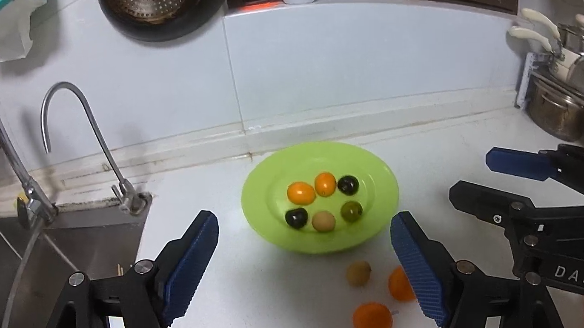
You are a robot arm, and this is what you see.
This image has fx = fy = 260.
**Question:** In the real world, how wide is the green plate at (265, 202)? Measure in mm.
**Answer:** about 214 mm

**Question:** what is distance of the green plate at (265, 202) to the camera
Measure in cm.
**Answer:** about 35.3 cm

